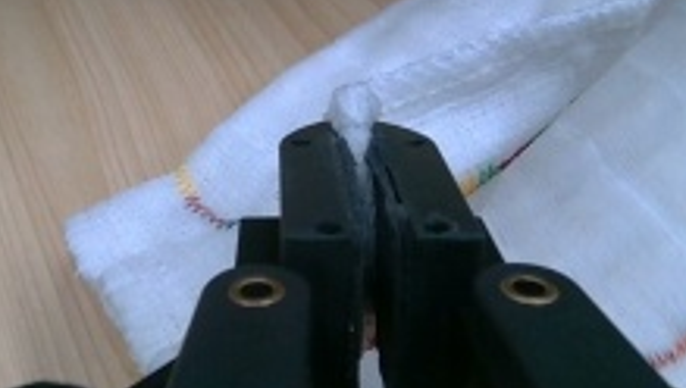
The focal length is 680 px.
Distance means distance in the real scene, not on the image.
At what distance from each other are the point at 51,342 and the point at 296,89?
0.322ft

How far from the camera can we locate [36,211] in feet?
0.585

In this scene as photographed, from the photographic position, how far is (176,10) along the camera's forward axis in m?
0.225

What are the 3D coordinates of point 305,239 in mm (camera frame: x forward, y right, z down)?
(77, -4, 5)

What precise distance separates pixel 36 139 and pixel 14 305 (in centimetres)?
5.0

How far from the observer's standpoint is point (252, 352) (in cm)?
6.3

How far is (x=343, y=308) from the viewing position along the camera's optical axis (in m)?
0.078

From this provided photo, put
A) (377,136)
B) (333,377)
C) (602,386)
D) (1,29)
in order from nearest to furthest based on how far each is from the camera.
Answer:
1. (602,386)
2. (333,377)
3. (377,136)
4. (1,29)

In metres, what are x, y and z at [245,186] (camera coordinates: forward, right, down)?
(0.190, -0.027, -0.002)

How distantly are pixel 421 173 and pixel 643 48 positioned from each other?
0.201 m

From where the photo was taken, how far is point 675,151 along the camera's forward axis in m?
0.234

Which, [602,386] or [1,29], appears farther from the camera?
[1,29]

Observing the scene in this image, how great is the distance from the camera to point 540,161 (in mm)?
221

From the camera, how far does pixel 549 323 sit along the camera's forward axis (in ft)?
0.222

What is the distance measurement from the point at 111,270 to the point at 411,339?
4.55 inches

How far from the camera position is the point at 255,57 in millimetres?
220

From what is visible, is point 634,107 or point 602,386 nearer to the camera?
point 602,386

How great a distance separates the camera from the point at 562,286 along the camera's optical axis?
0.073 metres

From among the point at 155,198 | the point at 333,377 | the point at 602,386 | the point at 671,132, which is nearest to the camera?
the point at 602,386

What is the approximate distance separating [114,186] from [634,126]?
6.74 inches

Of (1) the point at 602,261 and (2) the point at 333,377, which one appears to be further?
(1) the point at 602,261

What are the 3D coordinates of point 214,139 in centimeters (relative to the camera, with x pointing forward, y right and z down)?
(19.7, -3.8, -1.6)

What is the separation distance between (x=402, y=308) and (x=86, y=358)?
0.110 m
